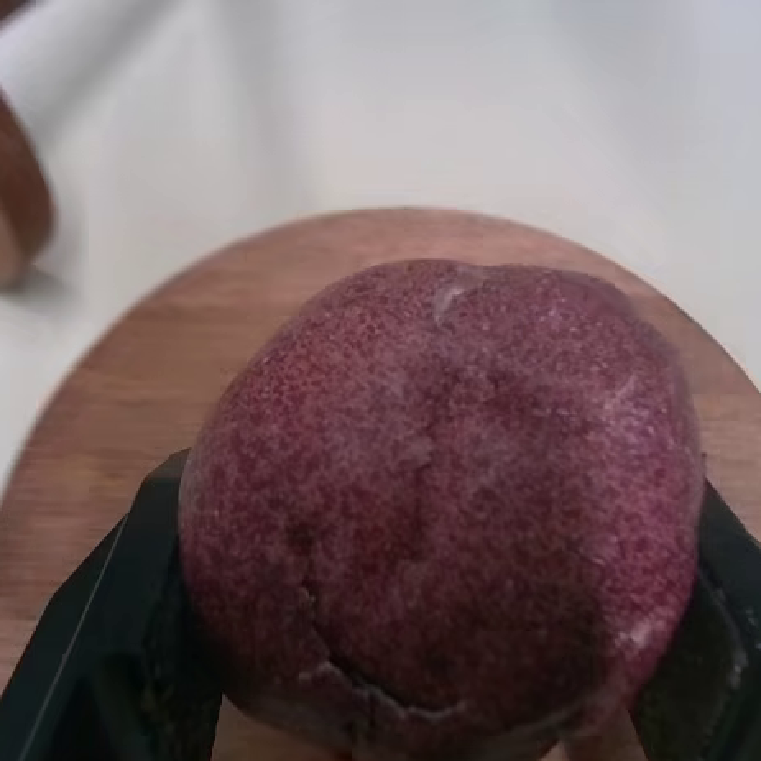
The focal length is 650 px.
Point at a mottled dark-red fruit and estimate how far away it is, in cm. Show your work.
Pixel: (442, 508)
Opposite edges: (179, 499), (695, 534)
Span in pixels = √((695 − 179)² + (534 − 499)²) = 517 px
True span ≈ 5.0 cm
Depth = focal length × true span ÷ span in pixels = 650 × 5.0 ÷ 517 = 6.3 cm
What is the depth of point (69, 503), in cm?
12.3
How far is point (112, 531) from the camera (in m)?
0.070
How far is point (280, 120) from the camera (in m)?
0.178
